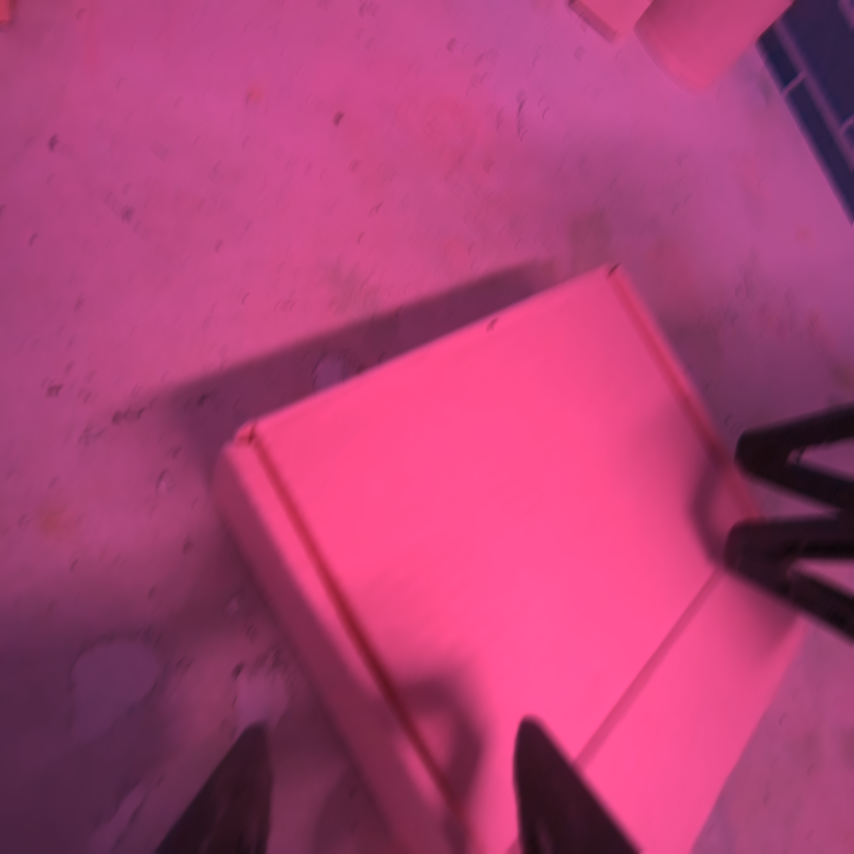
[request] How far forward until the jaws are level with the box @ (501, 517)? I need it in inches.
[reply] 1.7 inches
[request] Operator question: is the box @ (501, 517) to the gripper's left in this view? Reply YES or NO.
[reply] NO
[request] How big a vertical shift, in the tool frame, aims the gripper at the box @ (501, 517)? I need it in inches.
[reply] Up: 0.8 inches
